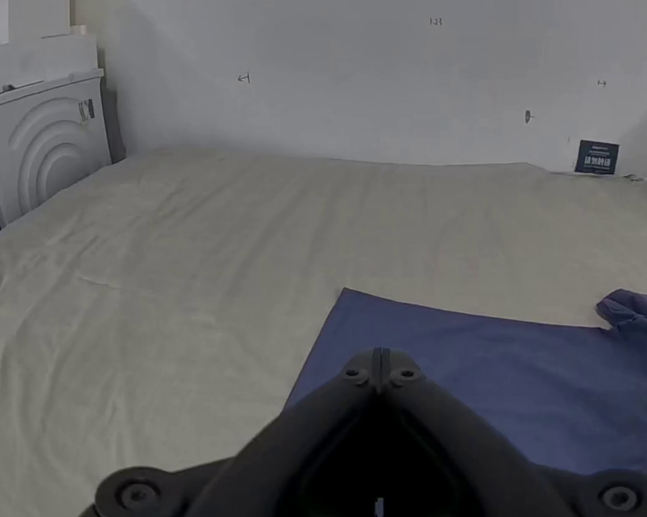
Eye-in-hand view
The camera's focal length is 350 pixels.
In the comparison between the spot at pixel x=89, y=248 and the spot at pixel x=147, y=146, the closer to the camera is the spot at pixel x=89, y=248.
Seen from the camera, the spot at pixel x=298, y=201 lies at a depth of 0.82 m.
The spot at pixel x=89, y=248 and the spot at pixel x=128, y=176 are 0.43 m apart.
Going straight from the spot at pixel x=419, y=146 to the spot at pixel x=185, y=170 covers 0.76 m.
The camera is separated from the spot at pixel x=185, y=170 by 1.02 m.
The estimated distance from the spot at pixel x=367, y=165 to the spot at pixel x=147, y=146 is 0.95 m.
From where the picture was taken, the spot at pixel x=367, y=165 is about 1.04 m away.
The spot at pixel x=419, y=146 is at a depth of 1.10 m.
